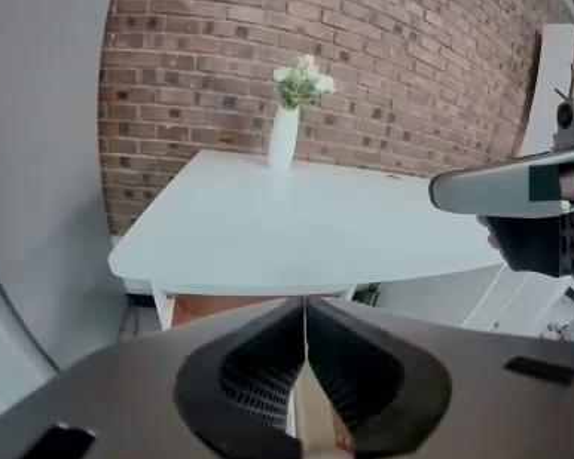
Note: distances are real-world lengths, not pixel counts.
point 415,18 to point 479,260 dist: 922 mm.
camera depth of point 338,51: 610 mm.
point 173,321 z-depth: 348 mm.
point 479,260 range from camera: 355 mm.
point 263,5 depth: 496 mm.
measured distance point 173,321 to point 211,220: 179 mm.
